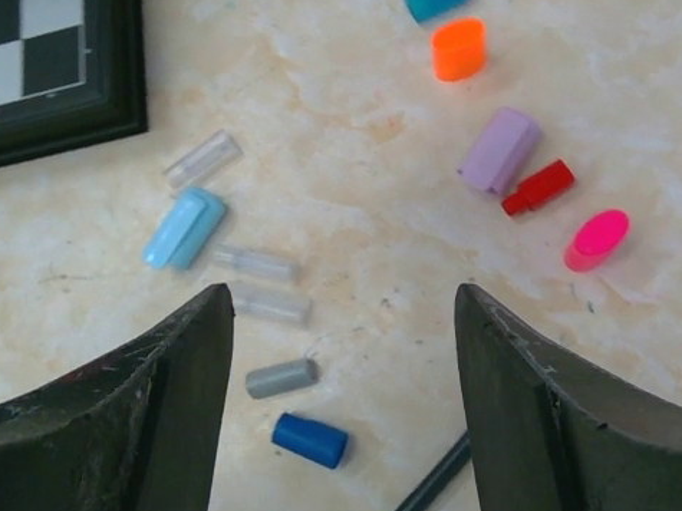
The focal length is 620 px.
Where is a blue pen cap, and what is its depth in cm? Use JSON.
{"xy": [312, 439], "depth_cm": 27.1}
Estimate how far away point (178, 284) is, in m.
0.32
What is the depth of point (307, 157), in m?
0.32
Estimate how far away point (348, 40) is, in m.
0.34
